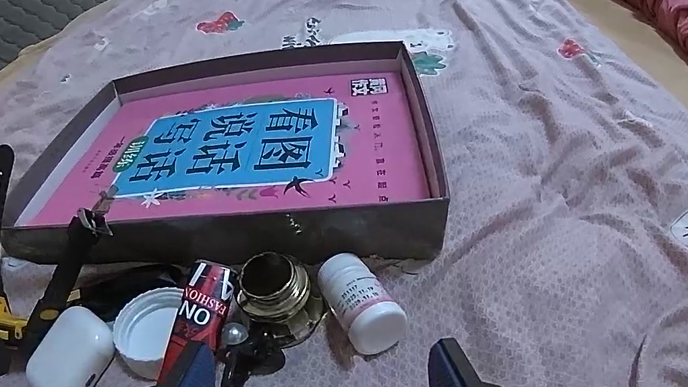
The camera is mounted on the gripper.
Of the small white bottle at pixel (x=362, y=304) and the pink book, is the pink book the one that isn't nearer the camera?
Yes.
Is a left pan the correct fix for the red lighter being off-centre?
Yes.
To get the pink book sliding away from the small white bottle at pixel (x=362, y=304), which side of it do I hit, left or right, camera view?
Right.
Does nudging the red lighter toward the left edge of the picture mean closing in on the small white bottle at pixel (x=362, y=304) sideways?
No.
Would the red lighter take up less of the picture if it were relocated to the pink book's position?
Yes.
Scrolling through this picture from its upper end, which of the pink book or the red lighter do you come across first?
The pink book.
